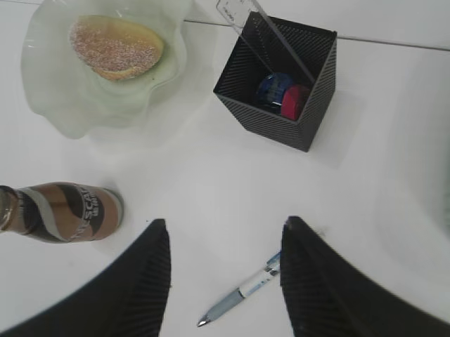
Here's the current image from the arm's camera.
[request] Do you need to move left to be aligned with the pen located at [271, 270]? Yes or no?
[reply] no
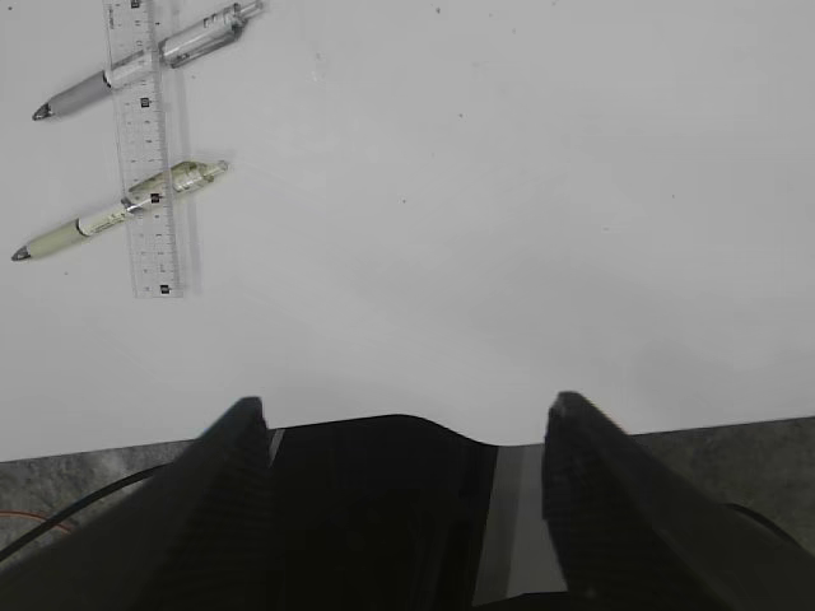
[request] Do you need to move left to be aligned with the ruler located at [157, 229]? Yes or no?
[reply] yes
